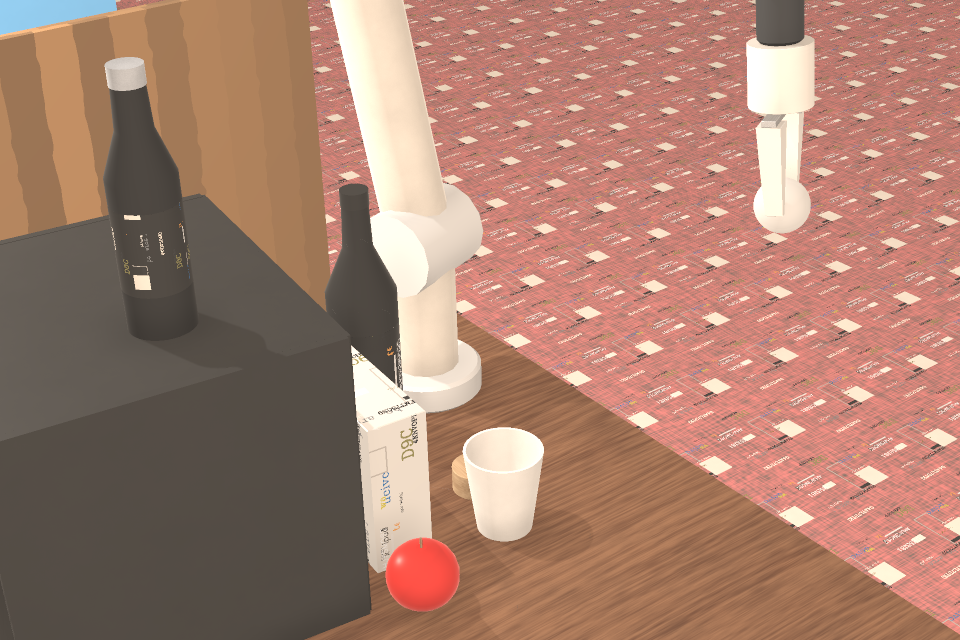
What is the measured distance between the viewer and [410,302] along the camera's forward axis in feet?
5.216

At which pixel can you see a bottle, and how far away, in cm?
(146, 213), 113.8 cm

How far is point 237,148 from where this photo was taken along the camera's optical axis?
1.949 meters

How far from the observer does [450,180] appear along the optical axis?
3.796 meters

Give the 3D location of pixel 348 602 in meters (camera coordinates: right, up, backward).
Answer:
(-0.121, -0.260, -1.313)

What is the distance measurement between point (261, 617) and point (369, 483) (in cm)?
15.9

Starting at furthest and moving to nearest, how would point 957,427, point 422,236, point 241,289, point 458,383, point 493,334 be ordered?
point 493,334 > point 957,427 > point 458,383 > point 422,236 > point 241,289

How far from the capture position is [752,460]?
8.646ft

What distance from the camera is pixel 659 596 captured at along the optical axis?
4.413ft

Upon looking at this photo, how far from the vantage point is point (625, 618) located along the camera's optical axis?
4.328ft

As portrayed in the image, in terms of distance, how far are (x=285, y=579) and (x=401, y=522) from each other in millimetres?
150

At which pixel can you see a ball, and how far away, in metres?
(792, 208), 1.290 metres

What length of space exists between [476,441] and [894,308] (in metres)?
1.933

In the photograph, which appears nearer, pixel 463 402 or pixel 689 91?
pixel 463 402

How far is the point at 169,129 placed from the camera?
187.6cm

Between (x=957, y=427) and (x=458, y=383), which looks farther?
(x=957, y=427)

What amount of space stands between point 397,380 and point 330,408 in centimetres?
32.8

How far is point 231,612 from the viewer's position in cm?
124.7

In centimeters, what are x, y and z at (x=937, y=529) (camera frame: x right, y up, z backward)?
(78.2, -35.8, -244.4)
